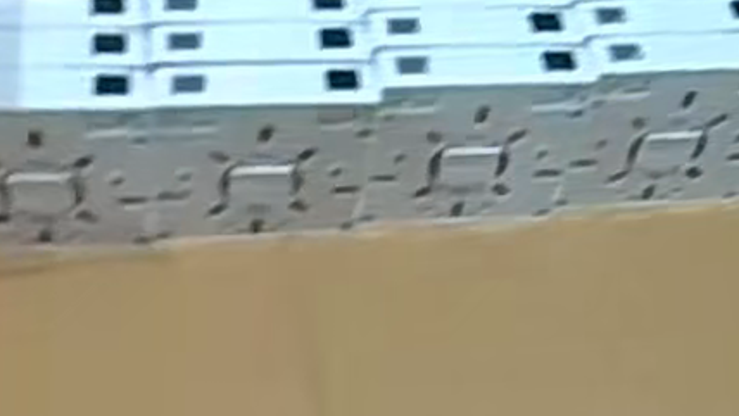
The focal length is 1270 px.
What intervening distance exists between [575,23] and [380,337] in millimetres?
149

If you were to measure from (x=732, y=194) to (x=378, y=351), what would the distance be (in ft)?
0.596

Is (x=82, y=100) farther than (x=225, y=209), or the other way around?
(x=225, y=209)

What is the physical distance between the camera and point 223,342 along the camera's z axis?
0.500 metres

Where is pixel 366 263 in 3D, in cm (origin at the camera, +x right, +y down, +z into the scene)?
(-0.1, 2.3, 53.5)

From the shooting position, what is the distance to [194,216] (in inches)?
20.44

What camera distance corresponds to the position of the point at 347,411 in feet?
1.626

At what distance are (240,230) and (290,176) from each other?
0.041 meters

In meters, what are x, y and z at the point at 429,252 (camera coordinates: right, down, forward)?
(0.025, 0.019, 0.543)

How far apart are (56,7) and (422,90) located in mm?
146

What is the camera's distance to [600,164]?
549 millimetres

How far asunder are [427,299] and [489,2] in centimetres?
12.4

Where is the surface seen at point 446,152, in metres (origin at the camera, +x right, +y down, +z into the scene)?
(0.031, -0.023, 0.522)

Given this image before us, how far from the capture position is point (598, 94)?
0.508 m

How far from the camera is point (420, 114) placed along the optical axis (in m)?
0.499

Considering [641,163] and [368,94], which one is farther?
[641,163]

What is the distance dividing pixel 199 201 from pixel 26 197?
68 millimetres

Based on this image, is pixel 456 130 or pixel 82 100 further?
pixel 456 130

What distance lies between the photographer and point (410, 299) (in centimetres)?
52.8

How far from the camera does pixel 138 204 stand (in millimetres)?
508

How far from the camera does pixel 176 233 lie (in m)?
0.528
